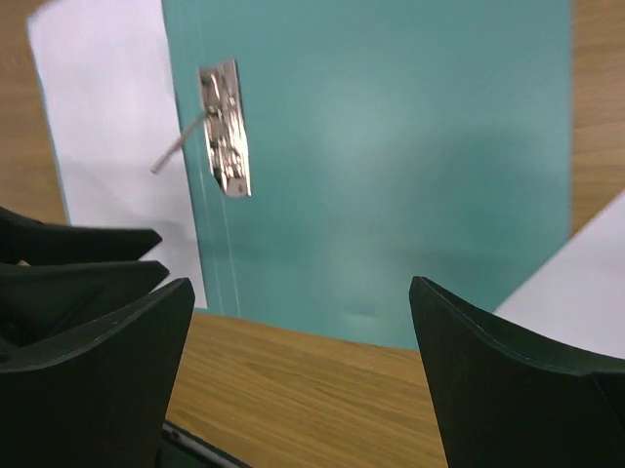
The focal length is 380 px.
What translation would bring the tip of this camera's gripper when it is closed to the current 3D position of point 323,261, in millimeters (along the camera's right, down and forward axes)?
(12, -1, 124)

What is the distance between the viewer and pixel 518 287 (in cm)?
21.0

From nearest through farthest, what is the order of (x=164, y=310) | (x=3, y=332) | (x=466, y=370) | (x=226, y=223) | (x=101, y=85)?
(x=466, y=370) < (x=164, y=310) < (x=3, y=332) < (x=226, y=223) < (x=101, y=85)

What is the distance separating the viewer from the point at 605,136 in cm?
18.0

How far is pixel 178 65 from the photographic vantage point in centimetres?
30.9

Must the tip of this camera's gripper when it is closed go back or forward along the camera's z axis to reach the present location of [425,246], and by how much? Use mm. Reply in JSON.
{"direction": "forward", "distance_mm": 84}

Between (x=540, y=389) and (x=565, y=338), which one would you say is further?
(x=565, y=338)

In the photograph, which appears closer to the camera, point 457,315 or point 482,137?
point 457,315

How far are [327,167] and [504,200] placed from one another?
0.11m

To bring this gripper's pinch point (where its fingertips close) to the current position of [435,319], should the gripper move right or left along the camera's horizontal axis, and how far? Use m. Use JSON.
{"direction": "right", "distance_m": 0.044}

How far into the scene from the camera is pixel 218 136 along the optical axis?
0.975 ft

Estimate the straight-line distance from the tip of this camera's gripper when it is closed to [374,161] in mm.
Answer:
120

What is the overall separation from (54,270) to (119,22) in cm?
24.6

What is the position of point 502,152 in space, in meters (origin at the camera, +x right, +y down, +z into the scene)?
(0.099, -0.044, 0.202)

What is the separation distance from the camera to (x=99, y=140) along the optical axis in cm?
38.4

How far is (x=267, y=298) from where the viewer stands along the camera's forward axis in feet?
1.01

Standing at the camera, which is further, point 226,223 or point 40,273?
point 226,223

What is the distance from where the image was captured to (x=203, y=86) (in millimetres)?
298

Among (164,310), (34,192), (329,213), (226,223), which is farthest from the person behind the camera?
(34,192)

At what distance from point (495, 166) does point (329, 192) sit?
103 millimetres

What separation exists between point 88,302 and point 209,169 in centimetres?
13.8

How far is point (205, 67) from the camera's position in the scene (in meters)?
0.29

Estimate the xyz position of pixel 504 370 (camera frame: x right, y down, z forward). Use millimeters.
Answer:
(38, 27, 76)

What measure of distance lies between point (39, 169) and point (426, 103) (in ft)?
1.53

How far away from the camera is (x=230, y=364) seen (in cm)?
34.7

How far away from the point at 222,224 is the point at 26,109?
328mm

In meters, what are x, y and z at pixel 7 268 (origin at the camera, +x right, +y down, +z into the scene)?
(-0.165, 0.017, 0.202)
